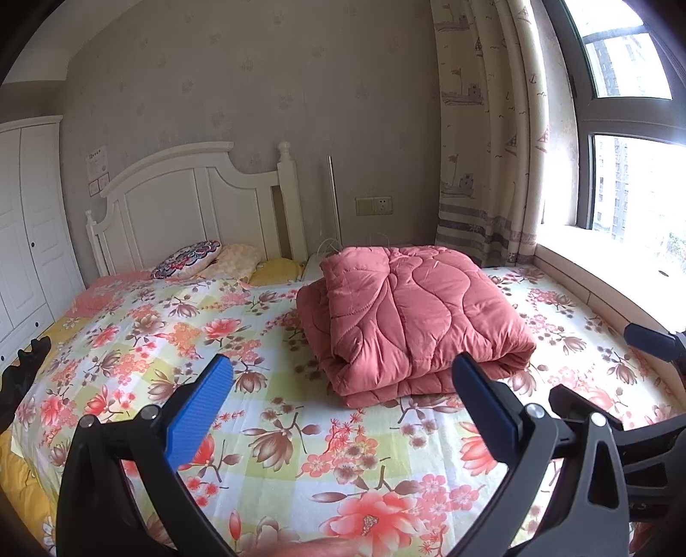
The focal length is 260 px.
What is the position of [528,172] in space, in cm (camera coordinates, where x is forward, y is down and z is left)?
(52.2, -28.6, -48.7)

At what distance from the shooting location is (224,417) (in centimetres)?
29.6

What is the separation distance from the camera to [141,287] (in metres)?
0.60

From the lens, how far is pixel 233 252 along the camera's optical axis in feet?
3.91

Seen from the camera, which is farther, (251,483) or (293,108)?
(293,108)

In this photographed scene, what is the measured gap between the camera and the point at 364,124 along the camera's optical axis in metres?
1.11

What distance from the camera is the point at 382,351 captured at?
0.26 m

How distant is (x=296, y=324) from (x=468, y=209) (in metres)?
0.80

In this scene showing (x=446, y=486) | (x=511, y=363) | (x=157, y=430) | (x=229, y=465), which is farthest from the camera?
(x=511, y=363)

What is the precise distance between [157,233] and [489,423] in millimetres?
1689

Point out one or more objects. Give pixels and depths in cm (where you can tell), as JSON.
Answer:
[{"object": "white headboard", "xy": [185, 206], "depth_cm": 122.1}, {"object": "white wardrobe", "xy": [26, 240]}]

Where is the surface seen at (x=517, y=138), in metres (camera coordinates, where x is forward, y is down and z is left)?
(0.508, -0.379, -0.465)

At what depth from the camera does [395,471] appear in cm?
21.7

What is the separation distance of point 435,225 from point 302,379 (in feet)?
3.83

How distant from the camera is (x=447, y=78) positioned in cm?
79.1

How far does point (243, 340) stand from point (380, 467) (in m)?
0.34

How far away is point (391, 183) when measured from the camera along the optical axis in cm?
122.2

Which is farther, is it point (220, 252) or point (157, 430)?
point (220, 252)
